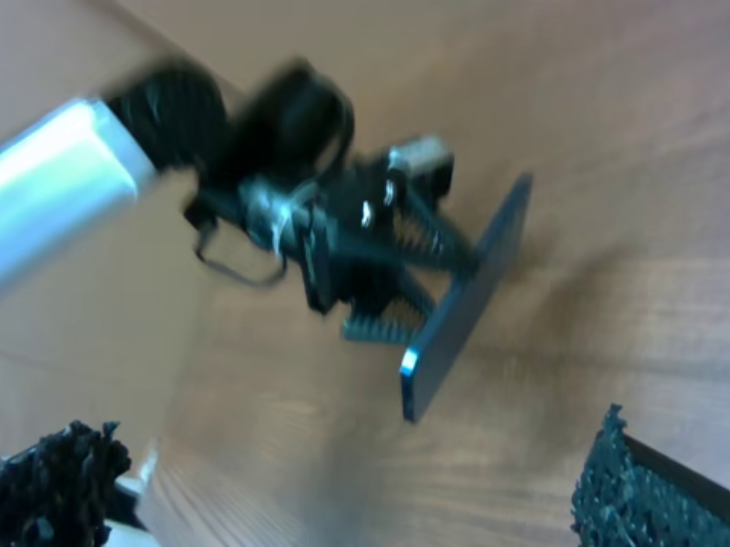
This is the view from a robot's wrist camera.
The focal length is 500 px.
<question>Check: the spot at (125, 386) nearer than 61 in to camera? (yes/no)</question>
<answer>yes</answer>
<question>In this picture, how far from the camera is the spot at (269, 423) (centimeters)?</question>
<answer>About 65.8 cm from the camera.</answer>
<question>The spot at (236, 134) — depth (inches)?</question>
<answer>Looks like 12.7 in.</answer>
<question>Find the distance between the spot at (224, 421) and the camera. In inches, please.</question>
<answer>Close to 29.7 in.</answer>
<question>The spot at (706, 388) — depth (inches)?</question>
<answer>The spot at (706, 388) sits about 12.3 in away.</answer>
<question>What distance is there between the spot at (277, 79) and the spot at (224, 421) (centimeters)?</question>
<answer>They're about 56.4 cm apart.</answer>
